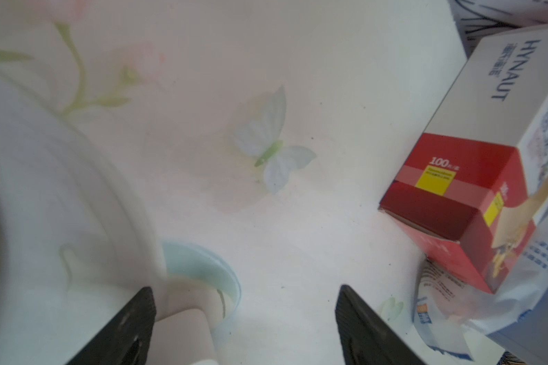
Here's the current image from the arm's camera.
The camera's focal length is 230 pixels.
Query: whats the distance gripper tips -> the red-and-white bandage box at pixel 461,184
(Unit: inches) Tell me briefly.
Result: 5 inches.
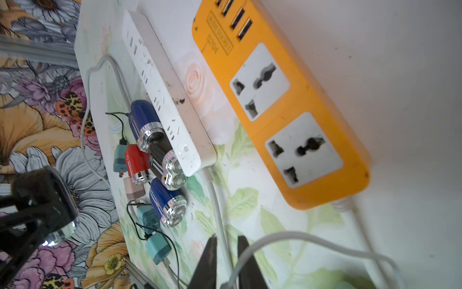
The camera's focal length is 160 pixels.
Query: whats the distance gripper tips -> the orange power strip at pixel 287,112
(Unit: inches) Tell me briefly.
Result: 3 inches.
